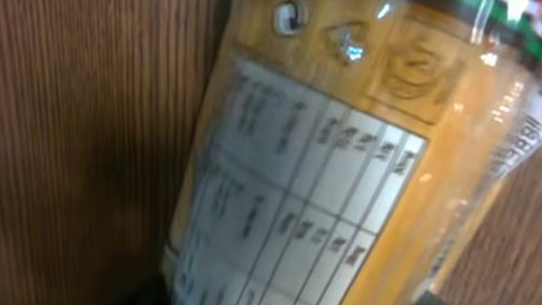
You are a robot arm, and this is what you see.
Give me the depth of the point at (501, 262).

Approx. 9.3 centimeters.

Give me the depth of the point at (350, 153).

Approx. 6.0 centimeters.

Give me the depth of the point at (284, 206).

Approx. 6.4 centimeters.

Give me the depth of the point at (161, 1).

Approx. 9.2 centimeters.

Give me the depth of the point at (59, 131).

Approx. 10.5 centimeters.

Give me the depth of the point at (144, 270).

Approx. 11.2 centimeters.

